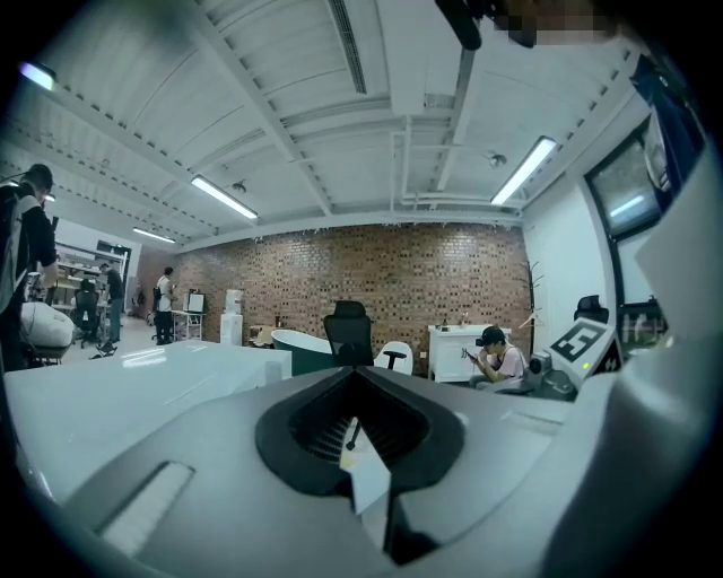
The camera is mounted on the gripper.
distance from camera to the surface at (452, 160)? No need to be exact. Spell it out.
one hundred fifty-two centimetres
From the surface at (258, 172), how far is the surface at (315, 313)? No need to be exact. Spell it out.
two hundred thirty-one centimetres
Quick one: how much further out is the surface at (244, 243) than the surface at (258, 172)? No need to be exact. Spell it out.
one hundred twenty-one centimetres
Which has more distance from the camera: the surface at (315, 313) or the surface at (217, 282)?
the surface at (217, 282)
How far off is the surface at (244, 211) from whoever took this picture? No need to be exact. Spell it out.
two hundred twenty-four centimetres
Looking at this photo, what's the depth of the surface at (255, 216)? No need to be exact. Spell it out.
two hundred forty-two centimetres
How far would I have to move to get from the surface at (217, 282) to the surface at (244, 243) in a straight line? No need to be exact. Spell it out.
one hundred eleven centimetres
